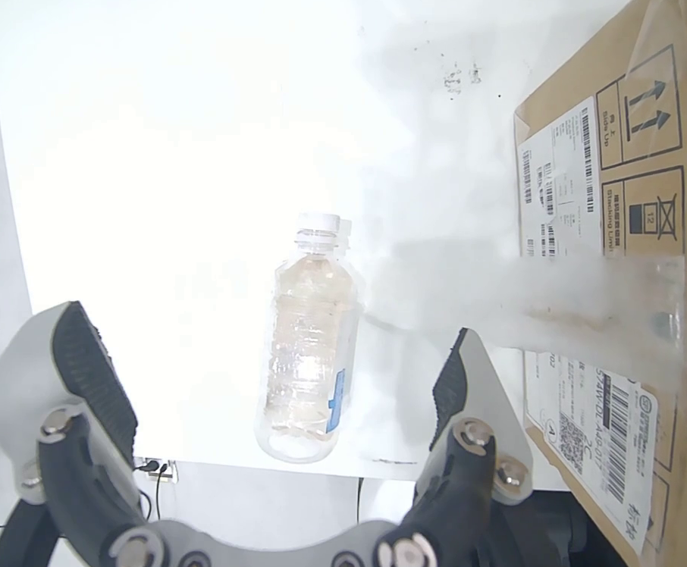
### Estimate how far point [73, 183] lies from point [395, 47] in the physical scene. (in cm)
about 29.5 cm

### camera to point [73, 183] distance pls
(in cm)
about 30.3 cm

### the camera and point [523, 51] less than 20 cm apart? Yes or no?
no

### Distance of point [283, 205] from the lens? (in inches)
about 11.6 in

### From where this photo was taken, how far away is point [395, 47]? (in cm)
about 27.7 cm

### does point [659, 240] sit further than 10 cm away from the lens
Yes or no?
yes

